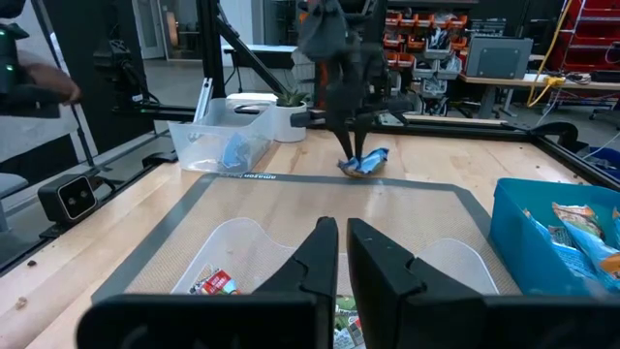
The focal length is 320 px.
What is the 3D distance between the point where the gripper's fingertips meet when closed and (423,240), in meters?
0.310

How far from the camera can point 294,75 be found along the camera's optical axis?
9.230ft

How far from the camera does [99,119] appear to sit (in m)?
2.512

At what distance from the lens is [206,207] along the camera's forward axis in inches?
17.07

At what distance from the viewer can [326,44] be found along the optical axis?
1.304ft

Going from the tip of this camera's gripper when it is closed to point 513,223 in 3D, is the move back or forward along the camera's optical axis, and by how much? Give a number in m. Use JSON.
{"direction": "forward", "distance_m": 0.222}

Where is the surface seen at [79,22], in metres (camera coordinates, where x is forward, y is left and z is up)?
(2.268, 1.702, 1.118)

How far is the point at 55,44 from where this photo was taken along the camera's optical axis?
83.32 inches

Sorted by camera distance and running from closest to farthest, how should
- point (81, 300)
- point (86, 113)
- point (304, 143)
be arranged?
point (81, 300) < point (304, 143) < point (86, 113)

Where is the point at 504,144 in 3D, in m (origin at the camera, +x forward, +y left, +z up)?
(0.695, -0.428, 0.069)

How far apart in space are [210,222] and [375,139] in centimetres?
42.8

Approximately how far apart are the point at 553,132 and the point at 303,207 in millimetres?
631

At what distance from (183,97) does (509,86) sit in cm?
282.5

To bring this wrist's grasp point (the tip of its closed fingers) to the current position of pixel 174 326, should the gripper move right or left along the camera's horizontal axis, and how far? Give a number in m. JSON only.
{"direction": "left", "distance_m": 0.026}

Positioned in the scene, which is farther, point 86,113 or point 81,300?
point 86,113

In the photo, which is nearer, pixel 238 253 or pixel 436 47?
pixel 238 253

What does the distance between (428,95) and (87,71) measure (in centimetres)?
255.7

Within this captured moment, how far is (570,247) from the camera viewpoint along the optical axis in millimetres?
323

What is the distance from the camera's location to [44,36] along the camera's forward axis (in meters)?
2.048

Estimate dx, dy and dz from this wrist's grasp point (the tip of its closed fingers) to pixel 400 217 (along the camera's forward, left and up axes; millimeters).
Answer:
(319, -110, -39)

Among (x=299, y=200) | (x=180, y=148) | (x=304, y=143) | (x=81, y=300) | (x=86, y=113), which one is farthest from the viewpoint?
(x=86, y=113)

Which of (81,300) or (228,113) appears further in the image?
(228,113)

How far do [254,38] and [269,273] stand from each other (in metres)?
4.675

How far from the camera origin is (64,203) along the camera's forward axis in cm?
36.9

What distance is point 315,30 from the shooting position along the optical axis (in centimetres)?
39.9

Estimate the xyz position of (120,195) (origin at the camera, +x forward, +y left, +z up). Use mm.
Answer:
(456, 281, -29)

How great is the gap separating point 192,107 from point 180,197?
45.4cm
